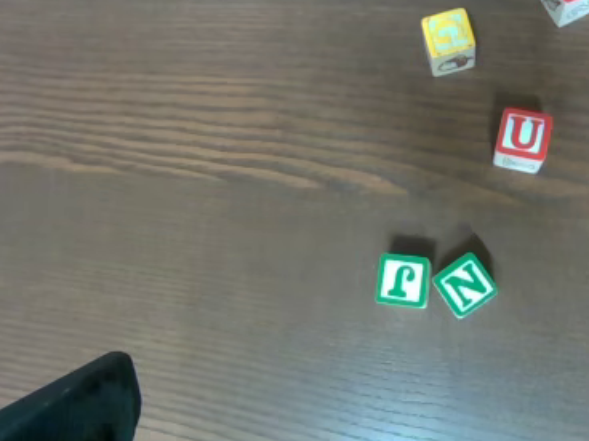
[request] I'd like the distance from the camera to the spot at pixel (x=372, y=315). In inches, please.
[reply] 13.4 inches.
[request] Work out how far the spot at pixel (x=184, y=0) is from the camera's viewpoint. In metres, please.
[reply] 0.430 metres.
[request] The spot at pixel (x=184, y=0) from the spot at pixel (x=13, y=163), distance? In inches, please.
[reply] 7.4 inches.
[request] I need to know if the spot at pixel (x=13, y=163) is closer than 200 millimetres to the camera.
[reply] No.
